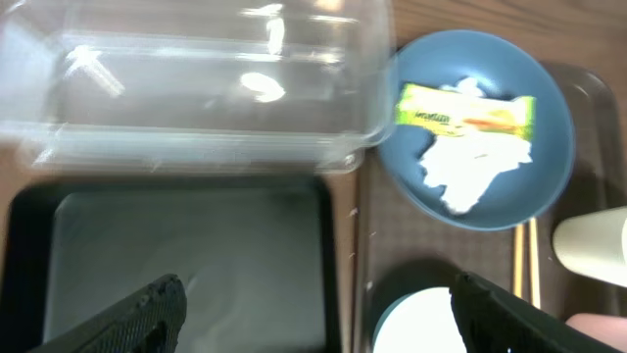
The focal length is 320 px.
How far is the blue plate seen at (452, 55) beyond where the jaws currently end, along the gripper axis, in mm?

292

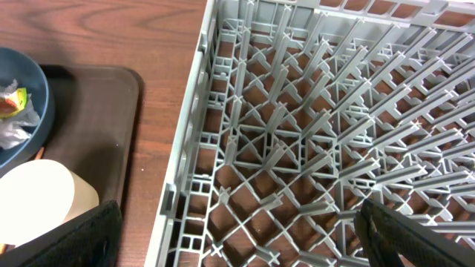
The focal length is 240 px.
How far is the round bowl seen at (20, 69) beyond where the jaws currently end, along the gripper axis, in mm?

270

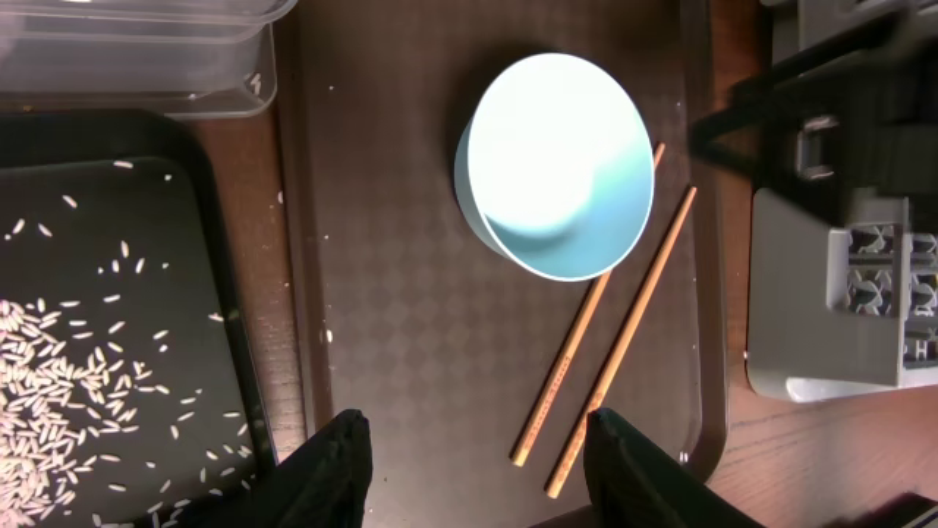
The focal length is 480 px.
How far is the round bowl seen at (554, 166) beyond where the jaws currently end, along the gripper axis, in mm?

226

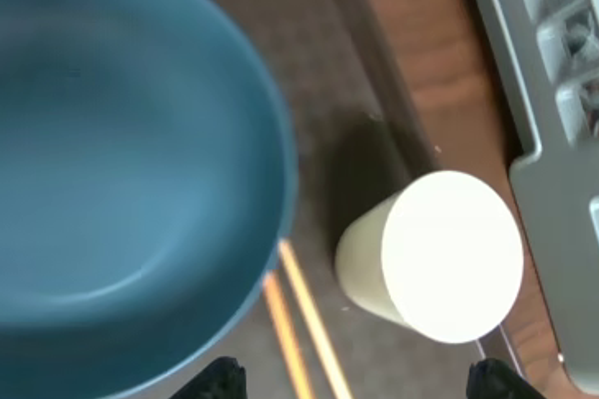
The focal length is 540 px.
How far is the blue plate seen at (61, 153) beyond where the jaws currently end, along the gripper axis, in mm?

174

